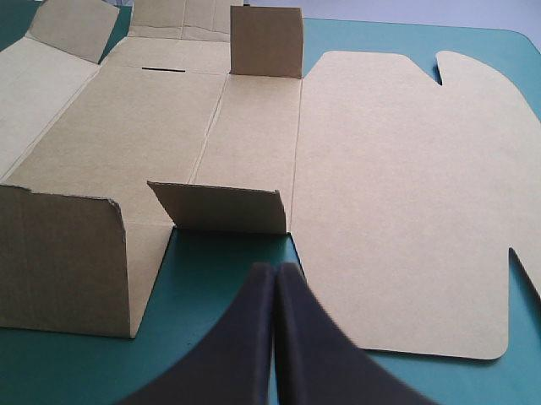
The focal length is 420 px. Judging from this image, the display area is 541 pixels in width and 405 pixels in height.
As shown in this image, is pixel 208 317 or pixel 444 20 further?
pixel 444 20

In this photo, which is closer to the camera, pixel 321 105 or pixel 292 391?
pixel 292 391

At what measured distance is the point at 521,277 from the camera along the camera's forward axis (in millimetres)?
329

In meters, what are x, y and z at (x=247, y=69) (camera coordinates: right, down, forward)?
(-0.029, -0.148, 0.543)

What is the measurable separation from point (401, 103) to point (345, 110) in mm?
73

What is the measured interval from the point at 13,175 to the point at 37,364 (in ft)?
0.658

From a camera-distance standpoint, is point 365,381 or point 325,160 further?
point 325,160

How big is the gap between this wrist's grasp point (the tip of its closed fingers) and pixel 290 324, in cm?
3.7

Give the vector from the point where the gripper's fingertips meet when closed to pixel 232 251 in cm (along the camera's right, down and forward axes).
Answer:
(-3.1, 2.4, 21.4)

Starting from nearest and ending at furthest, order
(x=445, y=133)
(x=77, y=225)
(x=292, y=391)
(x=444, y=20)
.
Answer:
(x=292, y=391) → (x=77, y=225) → (x=445, y=133) → (x=444, y=20)

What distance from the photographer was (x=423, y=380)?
0.876ft

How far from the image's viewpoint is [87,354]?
272mm

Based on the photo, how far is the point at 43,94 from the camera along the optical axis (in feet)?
1.591

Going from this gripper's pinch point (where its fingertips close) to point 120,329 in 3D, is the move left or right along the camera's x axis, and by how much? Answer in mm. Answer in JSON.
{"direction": "left", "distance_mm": 101}

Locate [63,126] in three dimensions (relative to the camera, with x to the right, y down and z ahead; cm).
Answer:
(-22.1, -6.1, 45.2)

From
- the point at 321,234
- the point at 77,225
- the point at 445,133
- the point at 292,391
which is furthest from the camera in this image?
the point at 445,133

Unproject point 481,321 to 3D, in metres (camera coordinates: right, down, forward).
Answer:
(0.150, 0.098, 0.298)

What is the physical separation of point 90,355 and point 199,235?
0.116 m

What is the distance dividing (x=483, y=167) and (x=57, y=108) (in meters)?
0.465

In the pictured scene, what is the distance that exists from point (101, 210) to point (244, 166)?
18.5cm

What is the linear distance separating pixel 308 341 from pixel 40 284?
9.92 inches

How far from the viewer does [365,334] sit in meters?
0.287

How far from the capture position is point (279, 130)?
1.529ft

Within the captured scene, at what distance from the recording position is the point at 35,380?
0.260 metres

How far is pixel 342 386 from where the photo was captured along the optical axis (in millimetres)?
64

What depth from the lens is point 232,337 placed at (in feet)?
0.262

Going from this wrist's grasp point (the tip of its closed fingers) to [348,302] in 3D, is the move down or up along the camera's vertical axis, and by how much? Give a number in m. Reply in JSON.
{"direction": "down", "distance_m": 0.055}
